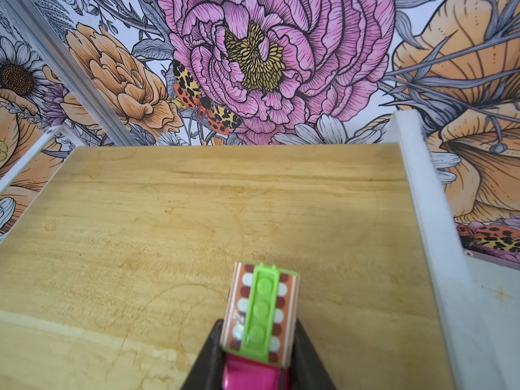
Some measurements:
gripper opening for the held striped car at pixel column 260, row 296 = 26 mm
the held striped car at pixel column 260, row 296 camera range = 84 mm
